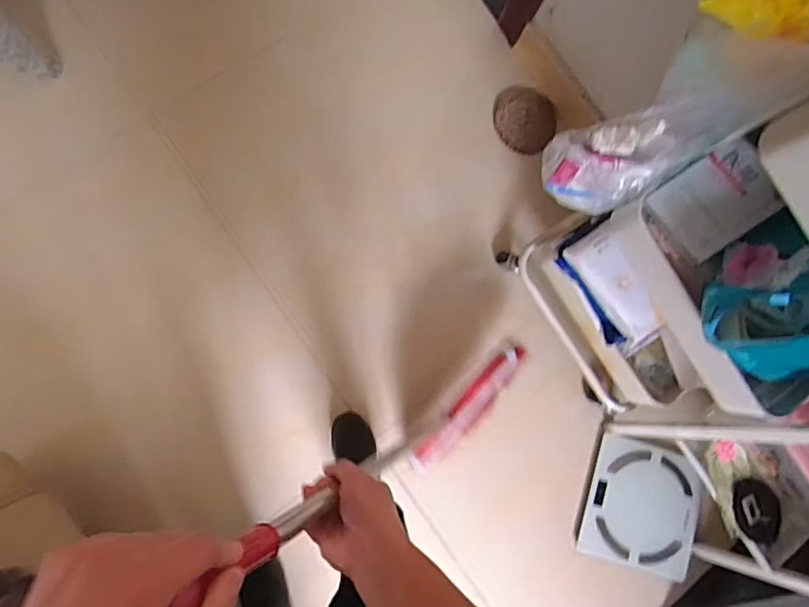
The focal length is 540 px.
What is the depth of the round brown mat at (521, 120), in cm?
126.6
